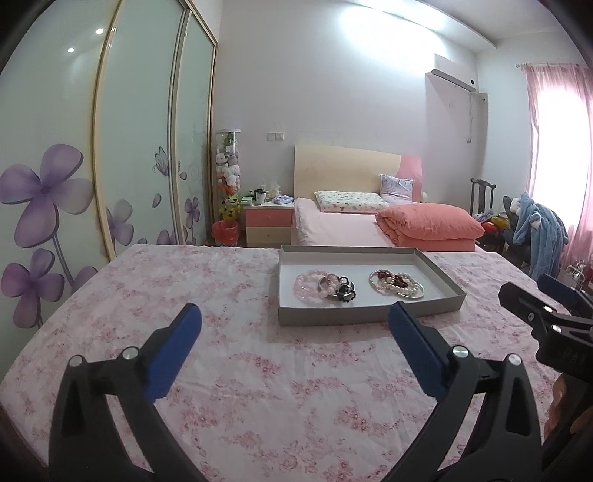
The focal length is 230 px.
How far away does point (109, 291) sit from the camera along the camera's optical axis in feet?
1.08

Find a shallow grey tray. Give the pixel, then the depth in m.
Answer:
[439, 274], 0.405 m

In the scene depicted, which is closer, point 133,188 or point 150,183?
point 133,188

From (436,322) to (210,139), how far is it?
243.8 cm

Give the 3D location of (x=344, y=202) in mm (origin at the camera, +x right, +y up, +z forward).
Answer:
(439, 356, 1998)

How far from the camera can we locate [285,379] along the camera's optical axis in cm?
22.6

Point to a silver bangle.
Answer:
(397, 284)

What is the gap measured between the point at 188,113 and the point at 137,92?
73.8 centimetres

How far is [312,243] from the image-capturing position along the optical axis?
1384 mm

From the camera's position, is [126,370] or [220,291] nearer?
[126,370]

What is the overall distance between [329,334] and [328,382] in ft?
0.27

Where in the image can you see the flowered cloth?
(241, 363)

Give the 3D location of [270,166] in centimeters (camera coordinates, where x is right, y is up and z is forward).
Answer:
(-26.7, 79.2, 230.3)

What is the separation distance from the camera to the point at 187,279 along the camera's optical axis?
1.328 feet

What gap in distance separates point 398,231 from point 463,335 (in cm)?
124.9

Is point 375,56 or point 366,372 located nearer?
point 366,372

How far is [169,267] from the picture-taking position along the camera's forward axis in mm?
438

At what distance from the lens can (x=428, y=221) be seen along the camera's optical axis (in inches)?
49.73

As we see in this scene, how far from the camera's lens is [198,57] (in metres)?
1.40

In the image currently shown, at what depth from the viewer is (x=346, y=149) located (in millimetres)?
2225
